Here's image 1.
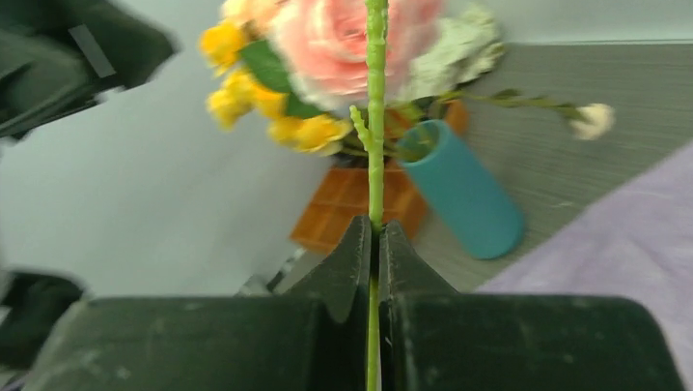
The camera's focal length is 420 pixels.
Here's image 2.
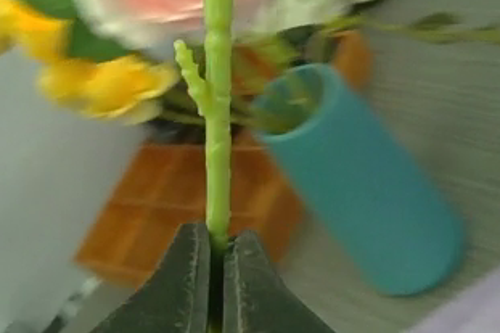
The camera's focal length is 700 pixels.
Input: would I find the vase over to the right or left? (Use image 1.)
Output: right
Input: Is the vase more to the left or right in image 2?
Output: right
